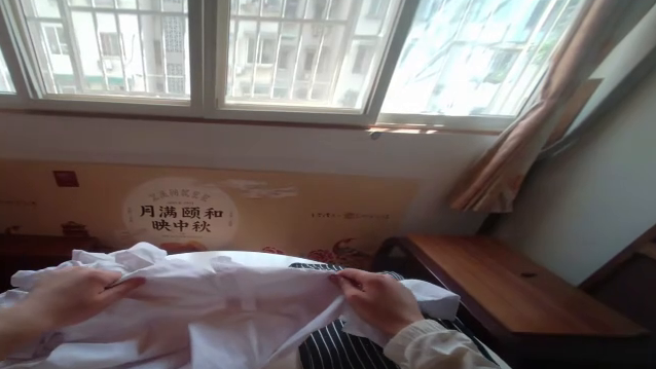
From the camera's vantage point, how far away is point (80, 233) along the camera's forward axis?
1328 millimetres

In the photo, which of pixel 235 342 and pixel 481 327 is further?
pixel 481 327

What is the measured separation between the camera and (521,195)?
67.01 inches

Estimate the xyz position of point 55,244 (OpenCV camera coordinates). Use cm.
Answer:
(-132.7, 34.2, 130.8)

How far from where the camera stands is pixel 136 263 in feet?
1.580

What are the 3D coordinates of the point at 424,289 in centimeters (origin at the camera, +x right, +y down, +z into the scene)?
(16.0, 23.0, 56.7)

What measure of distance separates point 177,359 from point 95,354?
96 millimetres

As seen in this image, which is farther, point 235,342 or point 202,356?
point 235,342

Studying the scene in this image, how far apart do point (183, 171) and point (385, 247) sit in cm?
103.1

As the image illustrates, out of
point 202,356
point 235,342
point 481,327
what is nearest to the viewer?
point 202,356

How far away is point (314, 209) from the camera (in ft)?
5.255

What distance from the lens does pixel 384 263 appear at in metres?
1.704

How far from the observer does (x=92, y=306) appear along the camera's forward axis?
0.289m

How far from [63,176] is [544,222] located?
2013 mm

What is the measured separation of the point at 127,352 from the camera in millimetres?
292

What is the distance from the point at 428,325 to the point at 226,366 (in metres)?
0.241

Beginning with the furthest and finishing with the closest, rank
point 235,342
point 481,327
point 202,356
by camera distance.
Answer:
point 481,327, point 235,342, point 202,356

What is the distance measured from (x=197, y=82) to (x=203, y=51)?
125 millimetres

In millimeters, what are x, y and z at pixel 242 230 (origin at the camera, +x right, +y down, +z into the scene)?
(-405, 280, 1559)

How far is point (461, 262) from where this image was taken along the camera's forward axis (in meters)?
1.391

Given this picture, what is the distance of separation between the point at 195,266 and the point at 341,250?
1.406 meters

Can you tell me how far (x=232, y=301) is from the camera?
0.426 meters
